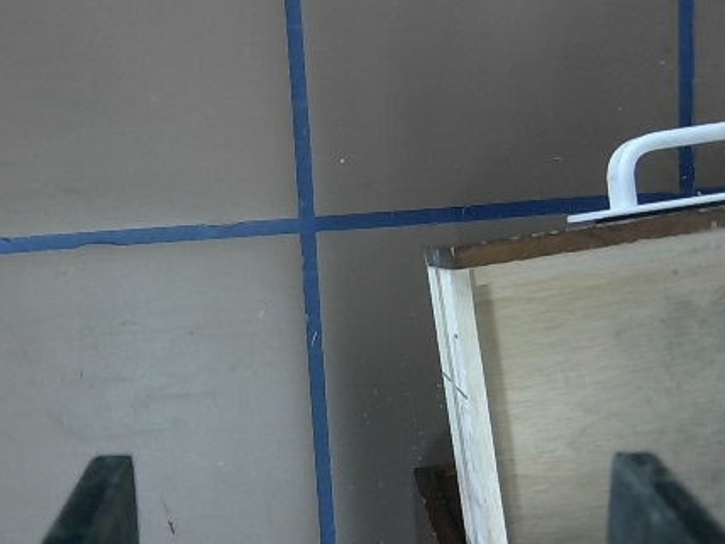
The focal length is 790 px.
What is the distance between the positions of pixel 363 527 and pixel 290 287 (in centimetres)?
16.7

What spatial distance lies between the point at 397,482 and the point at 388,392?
0.061 metres

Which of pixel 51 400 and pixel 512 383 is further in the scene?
pixel 51 400

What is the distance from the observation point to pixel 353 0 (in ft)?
1.578

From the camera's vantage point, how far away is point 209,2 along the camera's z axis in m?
0.474

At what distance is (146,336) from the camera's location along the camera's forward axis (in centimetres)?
49.8

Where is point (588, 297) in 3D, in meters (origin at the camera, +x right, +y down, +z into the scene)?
(0.109, 0.012, 0.392)

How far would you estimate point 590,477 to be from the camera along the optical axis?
39.3cm

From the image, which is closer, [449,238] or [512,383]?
[512,383]

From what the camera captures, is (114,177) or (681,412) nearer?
(681,412)

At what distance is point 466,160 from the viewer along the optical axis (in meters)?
0.499

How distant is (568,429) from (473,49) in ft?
0.776

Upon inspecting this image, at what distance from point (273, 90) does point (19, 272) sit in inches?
7.71

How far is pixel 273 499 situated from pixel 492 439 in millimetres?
208

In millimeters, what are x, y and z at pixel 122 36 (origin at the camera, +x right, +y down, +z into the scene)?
(-145, -143, 473)

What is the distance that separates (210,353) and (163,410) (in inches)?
1.93

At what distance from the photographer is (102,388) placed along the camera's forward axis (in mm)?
500

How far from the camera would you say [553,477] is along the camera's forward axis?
392 millimetres

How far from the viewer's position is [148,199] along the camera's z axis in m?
0.487

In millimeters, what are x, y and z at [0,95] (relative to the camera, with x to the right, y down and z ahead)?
(-221, -108, 472)

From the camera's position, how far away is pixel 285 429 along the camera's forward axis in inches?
20.16
